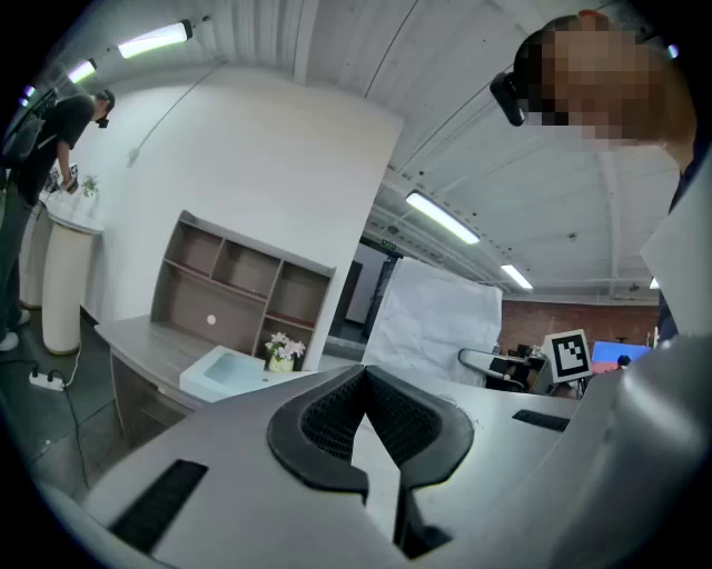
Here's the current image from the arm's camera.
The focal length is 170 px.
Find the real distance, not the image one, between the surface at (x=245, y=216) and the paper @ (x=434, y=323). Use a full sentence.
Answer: Measured in 3D, the distance from the surface at (x=245, y=216) to the paper @ (x=434, y=323) is 1.05m.
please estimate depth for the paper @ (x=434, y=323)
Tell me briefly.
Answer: The paper @ (x=434, y=323) lies at roughly 0.28m from the camera.
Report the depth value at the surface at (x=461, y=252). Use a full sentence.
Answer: The surface at (x=461, y=252) has a depth from the camera of 3.19m.
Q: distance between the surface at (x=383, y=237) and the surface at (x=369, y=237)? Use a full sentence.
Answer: From the surface at (x=383, y=237) to the surface at (x=369, y=237) it is 0.46m.
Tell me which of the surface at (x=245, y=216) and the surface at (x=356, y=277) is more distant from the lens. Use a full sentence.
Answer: Of the surface at (x=245, y=216) and the surface at (x=356, y=277), the camera is farther from the surface at (x=356, y=277).
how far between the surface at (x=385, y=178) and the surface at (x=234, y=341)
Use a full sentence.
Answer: The direct distance between the surface at (x=385, y=178) and the surface at (x=234, y=341) works out to 2.20m.
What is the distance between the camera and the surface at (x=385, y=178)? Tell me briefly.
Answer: The surface at (x=385, y=178) appears at a camera distance of 1.87m.
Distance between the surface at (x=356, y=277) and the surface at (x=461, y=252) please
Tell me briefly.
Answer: Straight-line distance, the surface at (x=356, y=277) to the surface at (x=461, y=252): 2.59m.
